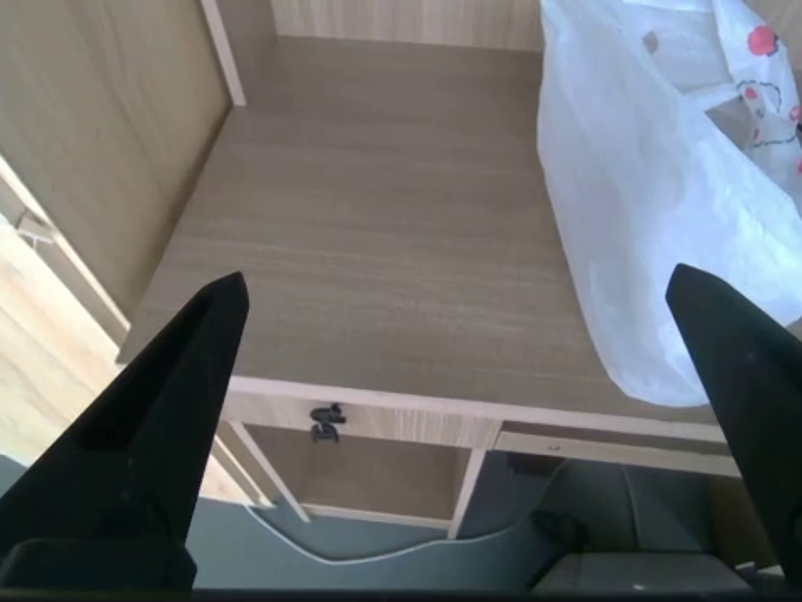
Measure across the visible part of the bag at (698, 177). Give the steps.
True size ≈ 19.1 cm
Edge pixels: (559, 222), (799, 145)
Size in the image = √((799 − 559)² + (222 − 145)²) = 252 px
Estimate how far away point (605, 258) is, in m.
0.375
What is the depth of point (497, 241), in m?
0.493
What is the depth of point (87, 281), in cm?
43.5
